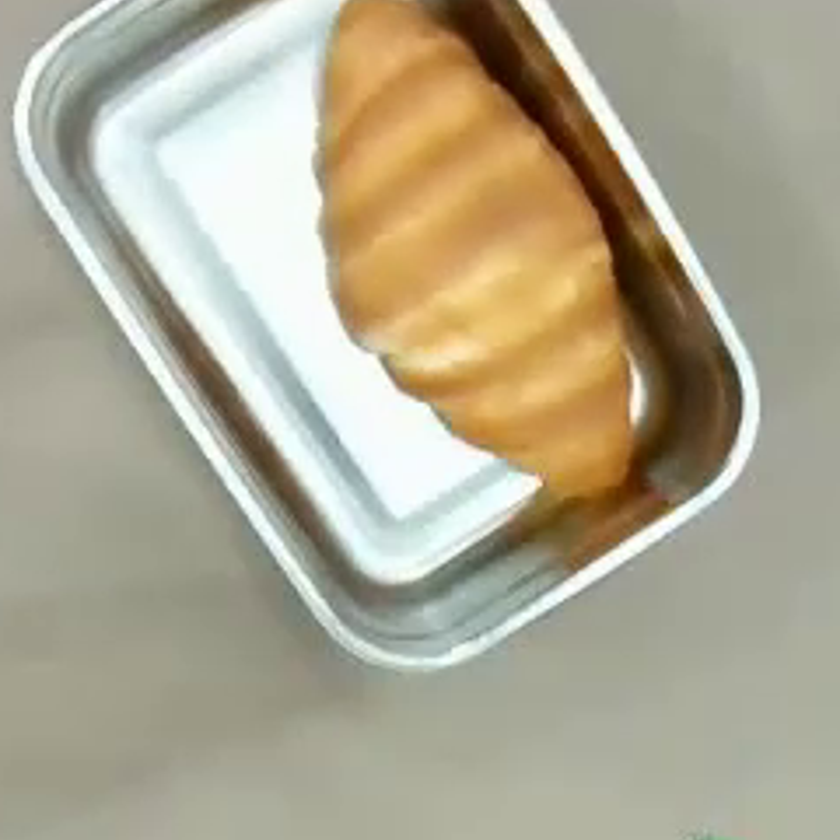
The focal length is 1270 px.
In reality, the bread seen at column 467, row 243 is 70 mm wide.
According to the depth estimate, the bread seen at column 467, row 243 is 308 mm from the camera.
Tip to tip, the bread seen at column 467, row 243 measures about 127 mm.
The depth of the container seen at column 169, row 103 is 341 mm.
